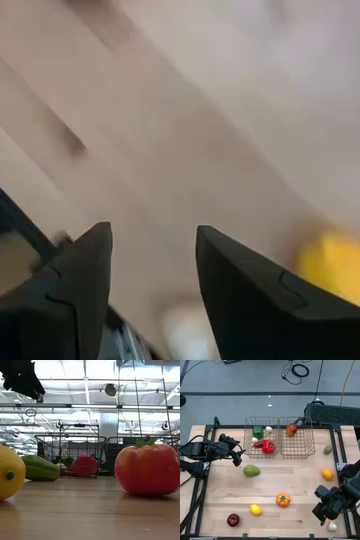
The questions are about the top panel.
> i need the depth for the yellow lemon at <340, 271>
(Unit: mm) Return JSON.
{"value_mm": 221}
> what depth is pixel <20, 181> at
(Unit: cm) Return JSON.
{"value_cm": 28.7}
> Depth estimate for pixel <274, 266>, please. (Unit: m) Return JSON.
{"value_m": 0.081}
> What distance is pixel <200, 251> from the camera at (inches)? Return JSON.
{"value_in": 4.0}
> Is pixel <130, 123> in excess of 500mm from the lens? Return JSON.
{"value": false}
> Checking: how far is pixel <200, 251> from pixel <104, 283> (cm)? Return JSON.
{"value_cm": 3.0}
